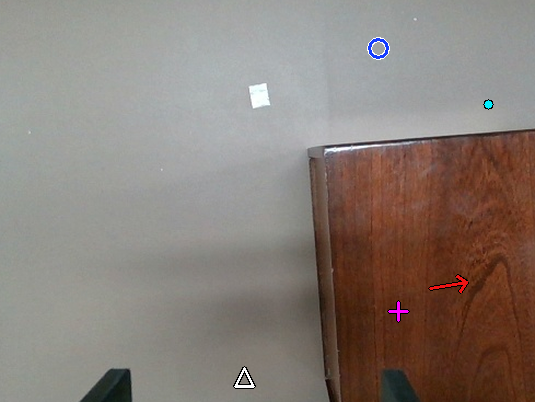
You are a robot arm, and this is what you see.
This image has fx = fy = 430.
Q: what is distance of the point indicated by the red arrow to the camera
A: The point indicated by the red arrow is at a depth of 385 mm.
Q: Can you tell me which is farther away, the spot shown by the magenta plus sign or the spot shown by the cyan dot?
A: Of the spot shown by the magenta plus sign and the spot shown by the cyan dot, the more remote from the camera is the spot shown by the cyan dot.
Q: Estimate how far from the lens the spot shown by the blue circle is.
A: The distance between the lens and the spot shown by the blue circle is 564 mm.
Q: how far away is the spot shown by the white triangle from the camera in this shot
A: From the viewpoint of this photo, the spot shown by the white triangle is 620 mm away.
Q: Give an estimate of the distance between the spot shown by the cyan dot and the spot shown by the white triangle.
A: Between the spot shown by the cyan dot and the spot shown by the white triangle, the distance is 519 mm.
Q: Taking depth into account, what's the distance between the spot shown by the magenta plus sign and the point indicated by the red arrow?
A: Between the spot shown by the magenta plus sign and the point indicated by the red arrow, the distance is 69 mm.
